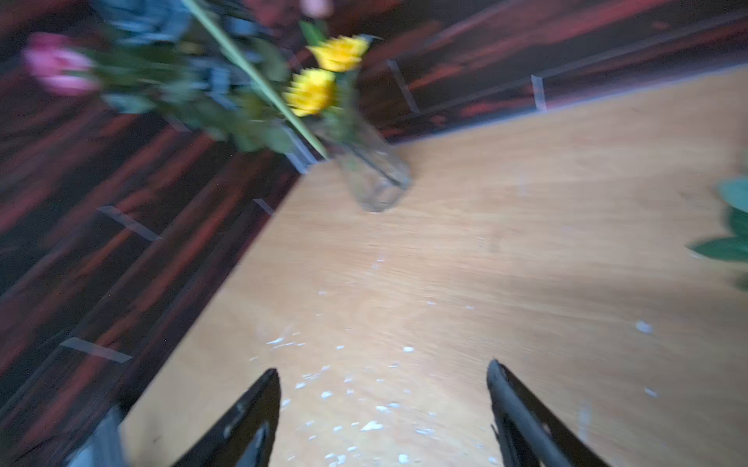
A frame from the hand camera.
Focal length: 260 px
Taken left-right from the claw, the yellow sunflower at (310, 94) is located 0.098 m to the left.
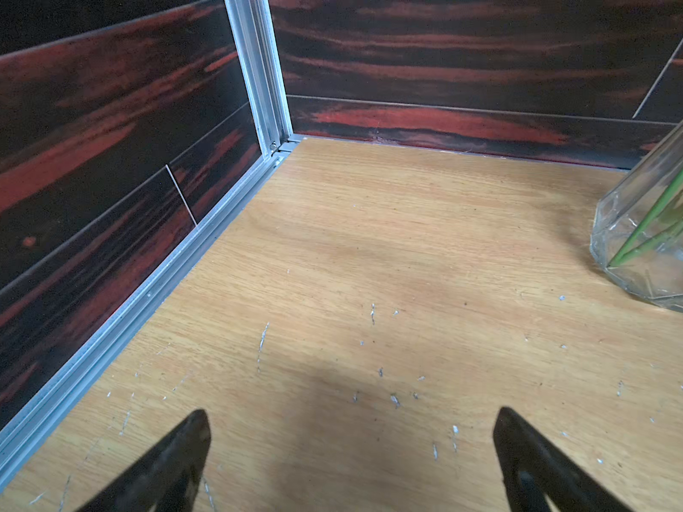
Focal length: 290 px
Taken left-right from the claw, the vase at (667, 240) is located 0.219 m to the right.
